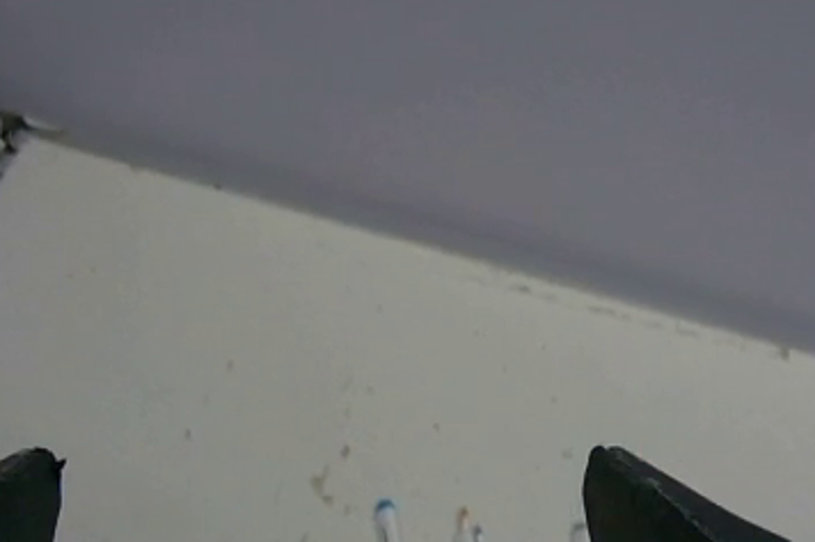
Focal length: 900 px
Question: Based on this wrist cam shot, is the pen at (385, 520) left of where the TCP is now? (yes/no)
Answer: No

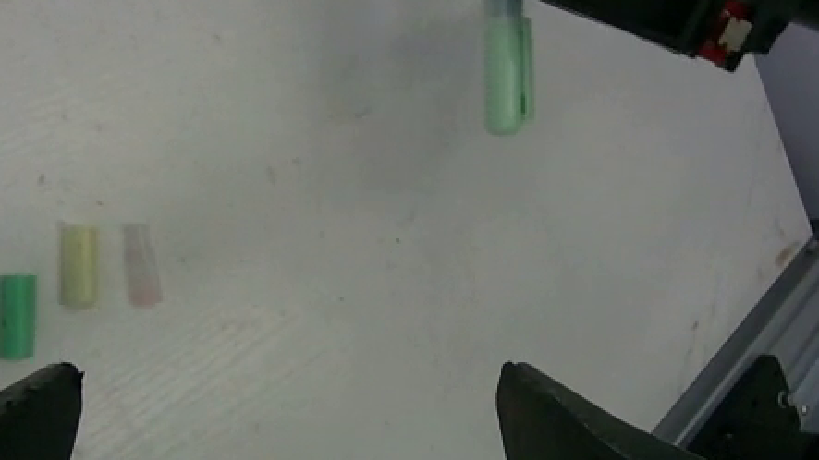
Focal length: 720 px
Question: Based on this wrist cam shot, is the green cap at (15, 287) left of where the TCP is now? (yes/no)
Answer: Yes

